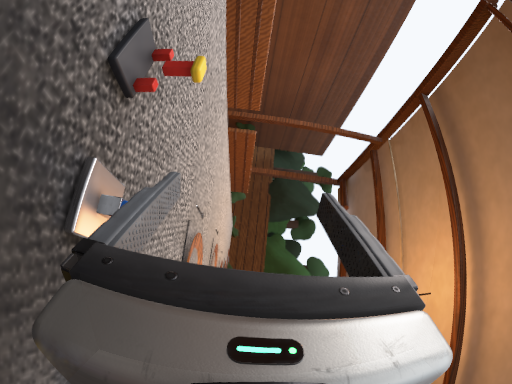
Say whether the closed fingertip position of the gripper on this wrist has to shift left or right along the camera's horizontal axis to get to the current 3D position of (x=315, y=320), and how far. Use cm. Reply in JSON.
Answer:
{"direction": "right", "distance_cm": 2.2}

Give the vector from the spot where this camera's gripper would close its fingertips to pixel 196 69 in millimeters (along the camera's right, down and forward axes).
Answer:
(-73, -162, 59)

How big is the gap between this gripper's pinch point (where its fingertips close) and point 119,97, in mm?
231

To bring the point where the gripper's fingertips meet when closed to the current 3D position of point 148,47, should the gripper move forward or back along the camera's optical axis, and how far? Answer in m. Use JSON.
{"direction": "forward", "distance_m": 0.063}

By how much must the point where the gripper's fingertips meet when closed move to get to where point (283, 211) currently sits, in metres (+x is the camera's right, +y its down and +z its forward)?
(0.984, 0.692, 8.017)

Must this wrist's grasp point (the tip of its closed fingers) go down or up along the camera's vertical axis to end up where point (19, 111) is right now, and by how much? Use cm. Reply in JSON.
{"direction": "up", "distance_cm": 6.7}

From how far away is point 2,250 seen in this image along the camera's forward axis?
3.98 inches

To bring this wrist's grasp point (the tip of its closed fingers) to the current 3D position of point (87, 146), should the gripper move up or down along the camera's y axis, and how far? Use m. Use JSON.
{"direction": "up", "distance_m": 0.055}

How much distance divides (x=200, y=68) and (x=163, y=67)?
0.056 meters

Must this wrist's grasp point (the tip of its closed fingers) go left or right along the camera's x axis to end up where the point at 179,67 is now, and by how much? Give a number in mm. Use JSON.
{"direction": "left", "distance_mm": 99}

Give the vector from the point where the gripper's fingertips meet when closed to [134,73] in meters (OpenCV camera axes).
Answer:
(-0.160, -0.163, 0.048)

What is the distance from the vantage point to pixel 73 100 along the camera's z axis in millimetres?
174

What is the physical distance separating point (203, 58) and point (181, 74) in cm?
3.8

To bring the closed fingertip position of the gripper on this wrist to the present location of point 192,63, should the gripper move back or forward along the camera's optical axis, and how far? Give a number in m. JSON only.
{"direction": "forward", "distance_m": 0.068}

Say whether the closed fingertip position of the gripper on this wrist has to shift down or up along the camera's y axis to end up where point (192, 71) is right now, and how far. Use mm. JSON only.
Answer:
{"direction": "up", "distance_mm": 160}

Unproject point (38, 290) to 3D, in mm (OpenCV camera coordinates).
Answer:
(-210, 95, 140)

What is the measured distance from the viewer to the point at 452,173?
2.147 m

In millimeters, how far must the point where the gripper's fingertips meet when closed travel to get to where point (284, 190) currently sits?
8117

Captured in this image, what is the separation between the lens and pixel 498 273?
4.476 feet

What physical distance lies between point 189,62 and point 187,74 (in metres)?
0.017
